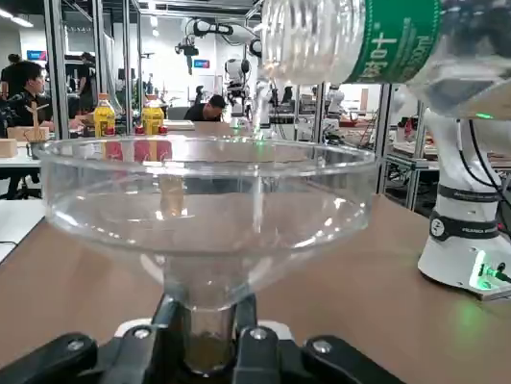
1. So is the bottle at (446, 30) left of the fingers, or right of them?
right
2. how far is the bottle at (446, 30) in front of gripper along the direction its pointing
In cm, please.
7.2 centimeters
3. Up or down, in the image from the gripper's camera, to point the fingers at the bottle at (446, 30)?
up
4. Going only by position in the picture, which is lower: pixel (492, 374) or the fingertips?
pixel (492, 374)
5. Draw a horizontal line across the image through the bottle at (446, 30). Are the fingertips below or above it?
below
